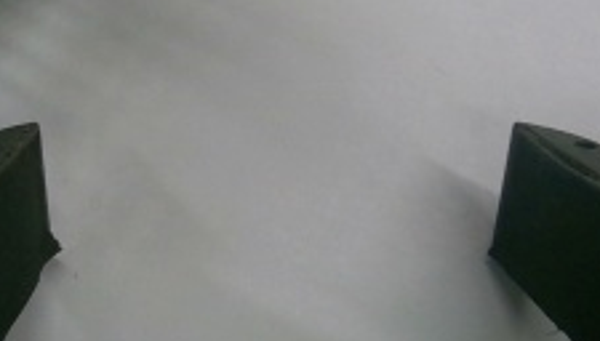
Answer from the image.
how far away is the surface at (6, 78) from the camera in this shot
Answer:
About 4.7 inches
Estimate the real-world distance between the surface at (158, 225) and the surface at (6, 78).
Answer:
About 2.0 inches
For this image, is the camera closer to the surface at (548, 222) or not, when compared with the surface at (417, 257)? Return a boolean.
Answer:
True
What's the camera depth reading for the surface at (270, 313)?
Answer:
About 4.0 inches
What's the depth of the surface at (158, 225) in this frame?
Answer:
About 4.2 inches
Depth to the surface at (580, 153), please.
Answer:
About 3.3 inches
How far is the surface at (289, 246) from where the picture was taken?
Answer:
About 4.2 inches
